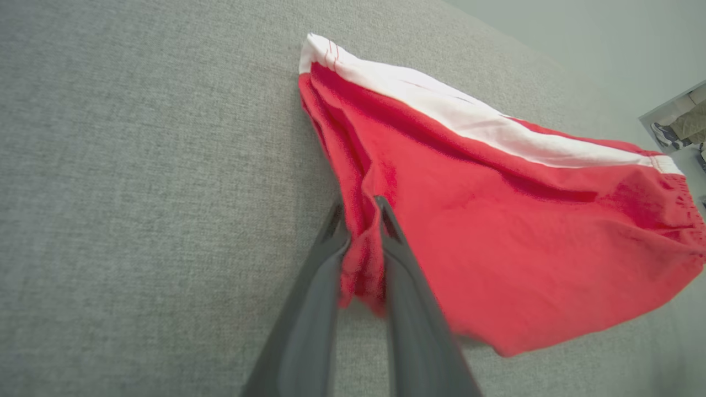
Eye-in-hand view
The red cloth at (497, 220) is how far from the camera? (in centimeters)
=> about 15.8 cm
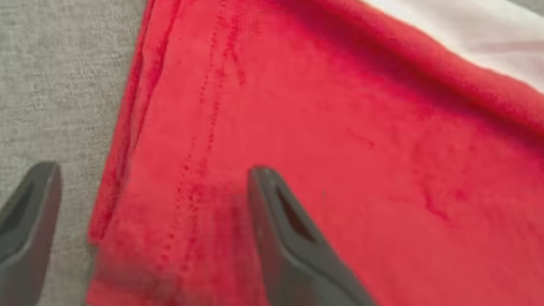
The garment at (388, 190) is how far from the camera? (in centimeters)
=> about 14.4 cm
